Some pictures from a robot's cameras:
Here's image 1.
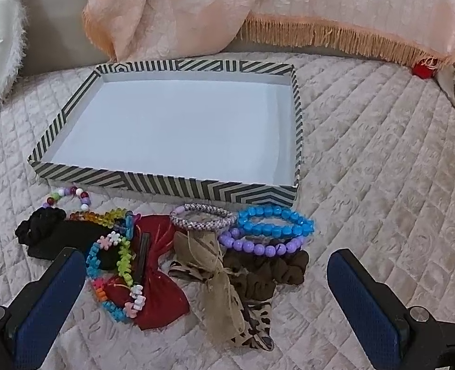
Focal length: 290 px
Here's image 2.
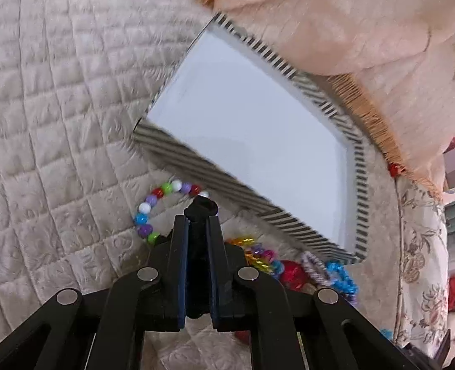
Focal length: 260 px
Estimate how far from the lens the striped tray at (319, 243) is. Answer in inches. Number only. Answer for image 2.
11.4
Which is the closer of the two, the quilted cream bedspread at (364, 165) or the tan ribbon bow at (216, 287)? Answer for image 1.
tan ribbon bow
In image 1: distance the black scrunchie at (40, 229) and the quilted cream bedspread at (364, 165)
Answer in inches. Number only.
14.7
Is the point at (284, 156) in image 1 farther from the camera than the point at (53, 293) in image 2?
Yes.
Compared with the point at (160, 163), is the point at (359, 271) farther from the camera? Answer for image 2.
Yes.
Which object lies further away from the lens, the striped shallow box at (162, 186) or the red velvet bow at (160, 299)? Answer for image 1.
striped shallow box
